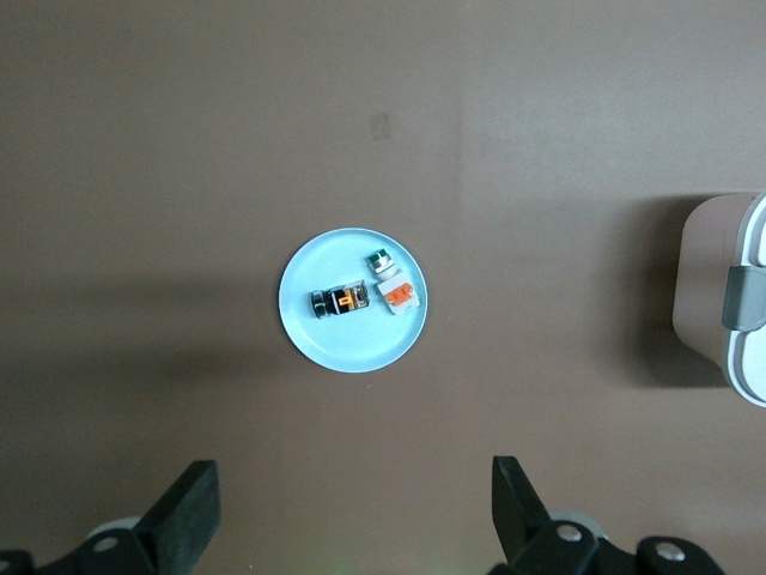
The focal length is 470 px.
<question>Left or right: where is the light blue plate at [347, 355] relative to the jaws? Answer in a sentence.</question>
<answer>With the gripper as reference, the light blue plate at [347, 355] sits to the left.</answer>
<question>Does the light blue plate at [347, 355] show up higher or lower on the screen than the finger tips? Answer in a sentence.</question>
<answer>In the shot, the light blue plate at [347, 355] appears higher than the finger tips.</answer>
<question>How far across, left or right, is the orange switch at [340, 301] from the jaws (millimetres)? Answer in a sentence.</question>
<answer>In the left-right direction, the orange switch at [340, 301] is displaced from the claw by 47 mm left.</answer>
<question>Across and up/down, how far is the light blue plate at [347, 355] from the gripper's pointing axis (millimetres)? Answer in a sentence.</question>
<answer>To line the gripper up with the light blue plate at [347, 355] in its own frame, it should move 42 mm left and 57 mm down.</answer>
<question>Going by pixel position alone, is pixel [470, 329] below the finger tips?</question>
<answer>No.</answer>
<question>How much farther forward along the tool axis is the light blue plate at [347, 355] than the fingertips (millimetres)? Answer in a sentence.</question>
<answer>In the gripper's forward direction, the gap from the tips to the light blue plate at [347, 355] measures 436 mm.</answer>
